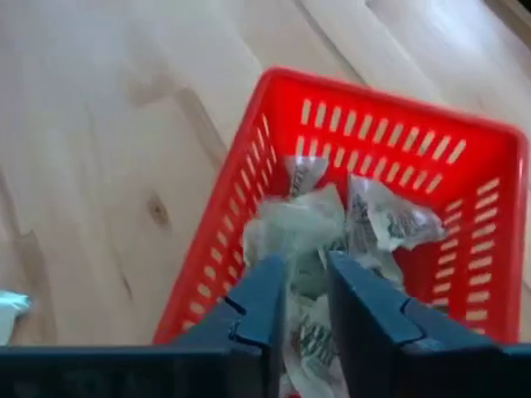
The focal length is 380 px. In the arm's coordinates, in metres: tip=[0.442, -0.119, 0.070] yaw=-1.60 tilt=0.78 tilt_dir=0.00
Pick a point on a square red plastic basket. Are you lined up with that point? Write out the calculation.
Square red plastic basket: at (446, 157)
Spot straight below the gripper: (307, 304)
Offset right in the image ≈ 0.065 m
Offset up in the image ≈ 0.063 m
Image right, in the arm's axes = (cos(yaw), sin(yaw)) = (cos(-1.60), sin(-1.60)) = (-0.029, -1.000)
Image up, in the arm's axes = (-sin(yaw), cos(yaw)) = (1.000, -0.029)
Move = offset right × image right + offset up × image up = 0.065 × (-0.029, -1.000) + 0.063 × (1.000, -0.029) = (0.061, -0.067) m
Target = tip + move = (0.442, -0.119) + (0.061, -0.067) = (0.503, -0.186) m
Distance to move = √(0.061² + (-0.067)²) = 0.091 m
Lined up (within 0.02 m)? 0.091 ≥ 0.02, so no
